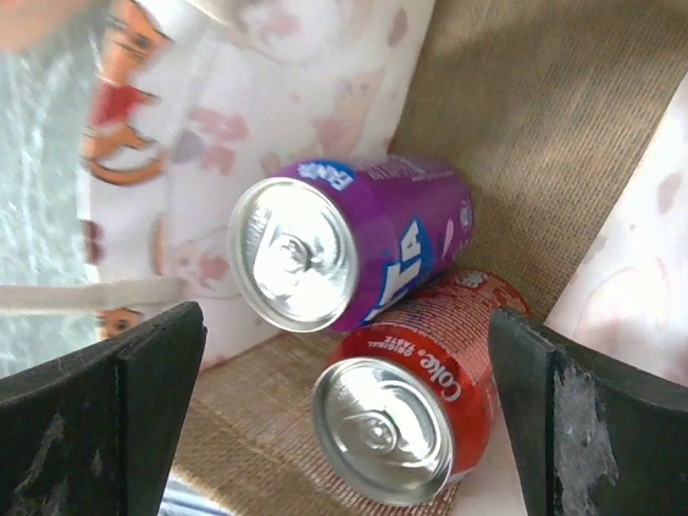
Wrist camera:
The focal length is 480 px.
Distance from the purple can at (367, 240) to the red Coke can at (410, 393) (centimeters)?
5.1 cm
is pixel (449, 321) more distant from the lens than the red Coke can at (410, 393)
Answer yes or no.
yes
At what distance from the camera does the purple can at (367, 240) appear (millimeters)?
158 mm
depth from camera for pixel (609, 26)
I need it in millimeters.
195 mm
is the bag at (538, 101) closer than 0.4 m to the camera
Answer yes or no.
yes
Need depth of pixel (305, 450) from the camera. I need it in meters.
0.182 m
